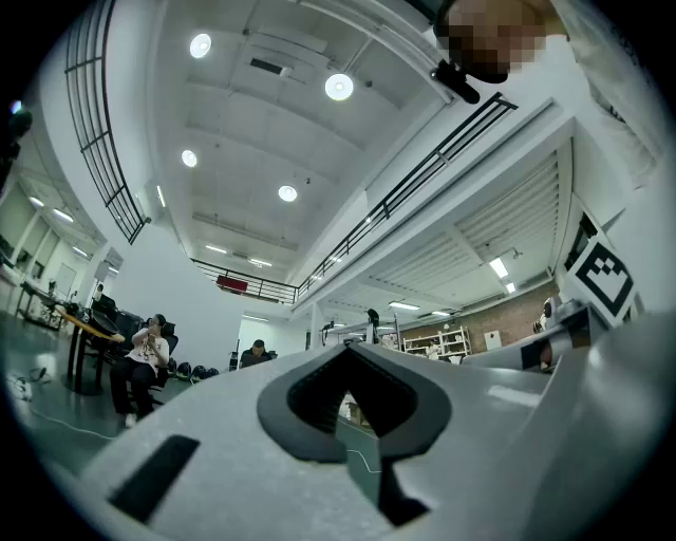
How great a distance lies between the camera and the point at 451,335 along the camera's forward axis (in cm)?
530.5

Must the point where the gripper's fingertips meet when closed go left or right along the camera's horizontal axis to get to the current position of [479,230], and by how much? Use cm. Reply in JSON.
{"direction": "right", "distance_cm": 194.8}

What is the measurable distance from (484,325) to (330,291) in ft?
19.002

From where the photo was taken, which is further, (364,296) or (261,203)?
(261,203)

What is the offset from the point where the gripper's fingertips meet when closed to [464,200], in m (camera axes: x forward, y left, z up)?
(1.219, -1.261, 0.768)

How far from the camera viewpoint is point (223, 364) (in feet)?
9.335

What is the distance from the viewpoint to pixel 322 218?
210.09 inches

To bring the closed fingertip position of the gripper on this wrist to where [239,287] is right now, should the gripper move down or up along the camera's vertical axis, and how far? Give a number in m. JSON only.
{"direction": "down", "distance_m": 0.618}

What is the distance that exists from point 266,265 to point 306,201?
194.66 inches

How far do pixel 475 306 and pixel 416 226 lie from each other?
214.43 inches

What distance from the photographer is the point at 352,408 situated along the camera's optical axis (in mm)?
2154

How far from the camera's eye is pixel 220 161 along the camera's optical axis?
12.083ft

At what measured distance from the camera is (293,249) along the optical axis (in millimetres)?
7637

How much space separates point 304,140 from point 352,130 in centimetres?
128.8

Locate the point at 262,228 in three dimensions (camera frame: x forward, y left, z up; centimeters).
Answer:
(636.6, 340.2, 175.4)

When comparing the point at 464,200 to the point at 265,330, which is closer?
the point at 464,200

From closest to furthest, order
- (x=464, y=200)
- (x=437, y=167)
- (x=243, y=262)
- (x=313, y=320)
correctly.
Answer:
(x=464, y=200), (x=437, y=167), (x=313, y=320), (x=243, y=262)

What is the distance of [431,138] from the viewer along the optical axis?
2.236 meters

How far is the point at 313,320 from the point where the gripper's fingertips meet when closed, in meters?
3.815

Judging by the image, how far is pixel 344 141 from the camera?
359.0 centimetres

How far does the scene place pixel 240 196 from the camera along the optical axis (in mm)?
4897

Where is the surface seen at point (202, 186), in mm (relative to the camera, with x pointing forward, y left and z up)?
(4280, 5021, 2998)

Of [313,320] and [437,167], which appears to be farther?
[313,320]

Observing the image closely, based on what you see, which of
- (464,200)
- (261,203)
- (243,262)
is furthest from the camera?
(243,262)

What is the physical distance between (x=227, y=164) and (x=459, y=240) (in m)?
6.270

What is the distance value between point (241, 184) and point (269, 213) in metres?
1.532

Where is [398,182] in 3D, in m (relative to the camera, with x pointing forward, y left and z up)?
(2.780, -1.119, 1.697)
